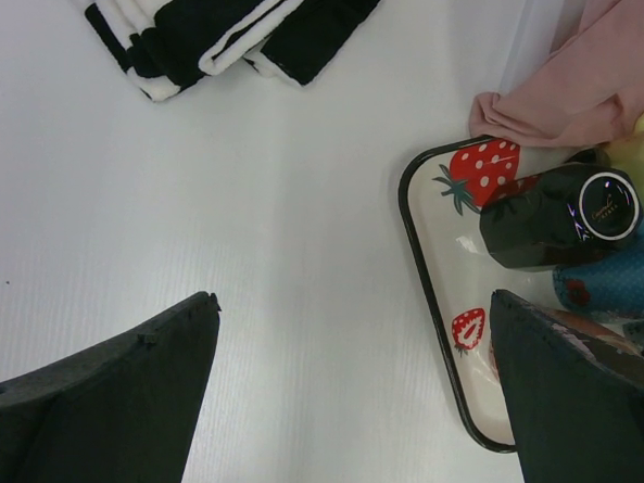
<question>If you kept only the pixel columns with index below width / 2, would the tray at pixel <487, 161> still be visible? Format: JSON</question>
<answer>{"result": "no"}</answer>
<question>Is the tray at pixel <487, 161> neither right of the centre nor in the exact middle of the photo? Format: JSON</question>
<answer>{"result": "no"}</answer>
